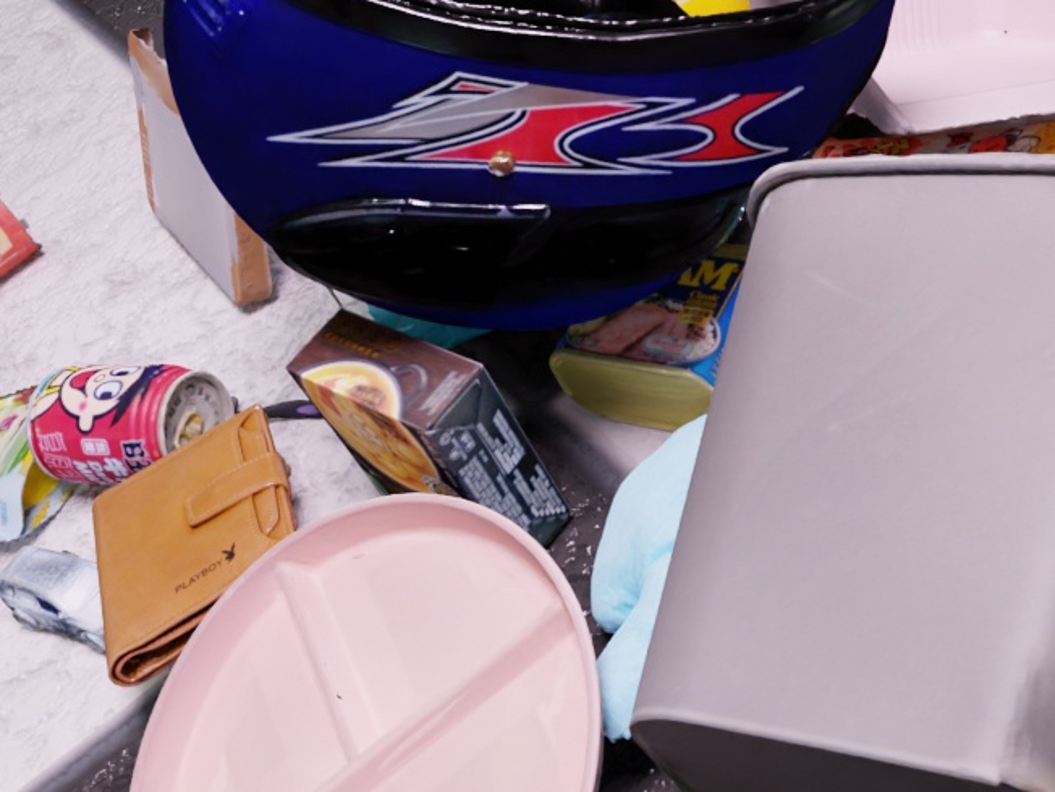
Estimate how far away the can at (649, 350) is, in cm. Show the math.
Edges: (549, 364), (745, 259)
True size ≈ 11.2 cm
Size in pixels = √((745 - 549)² + (364 - 259)²) = 222 px
Focal length ≈ 1480 px
Distance from the camera = focal length · true size / size in pixels = 1480 · 11.2 / 222 = 74.7 cm
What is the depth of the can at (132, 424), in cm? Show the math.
Edges: (29, 419), (237, 411)
True size ≈ 11.5 cm
Size in pixels = √((237 - 29)² + (419 - 411)²) = 208 px
Distance from the camera = focal length · true size / size in pixels = 1480 · 11.5 / 208 = 81.8 cm
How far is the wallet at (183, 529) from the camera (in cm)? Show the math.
Edges: (260, 409), (115, 683)
True size ≈ 15.2 cm
Size in pixels = √((260 - 115)² + (683 - 409)²) = 310 px
Distance from the camera = focal length · true size / size in pixels = 1480 · 15.2 / 310 = 72.6 cm
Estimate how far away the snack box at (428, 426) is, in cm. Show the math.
Edges: (289, 374), (551, 477)
True size ≈ 13.5 cm
Size in pixels = √((551 - 289)² + (477 - 374)²) = 282 px
Distance from the camera = focal length · true size / size in pixels = 1480 · 13.5 / 282 = 70.9 cm
